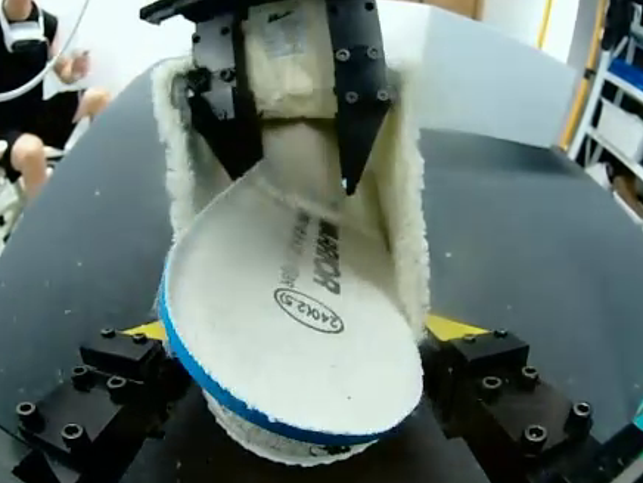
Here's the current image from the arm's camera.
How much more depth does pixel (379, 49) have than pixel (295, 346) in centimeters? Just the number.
3.5
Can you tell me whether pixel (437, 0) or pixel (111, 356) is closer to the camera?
pixel (111, 356)
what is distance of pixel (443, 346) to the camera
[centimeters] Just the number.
8.4
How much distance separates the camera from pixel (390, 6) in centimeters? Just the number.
30.8
